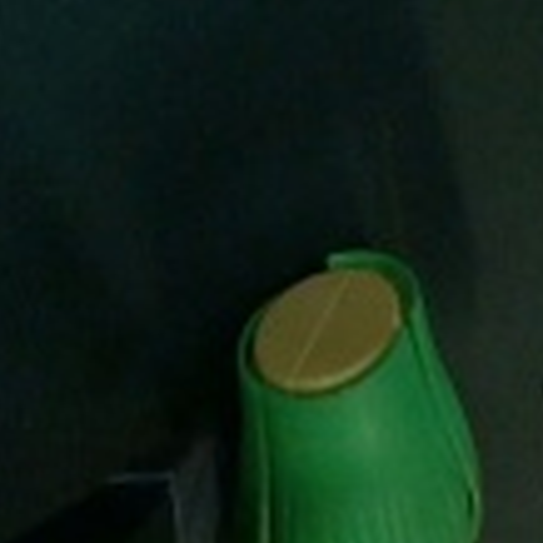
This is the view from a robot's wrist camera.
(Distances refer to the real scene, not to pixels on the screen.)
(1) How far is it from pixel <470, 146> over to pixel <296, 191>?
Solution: About 36mm.
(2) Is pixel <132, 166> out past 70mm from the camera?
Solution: Yes.
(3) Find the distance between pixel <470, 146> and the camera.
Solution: About 153mm.
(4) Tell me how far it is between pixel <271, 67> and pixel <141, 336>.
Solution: About 46mm.
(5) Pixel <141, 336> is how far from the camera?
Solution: About 155mm.
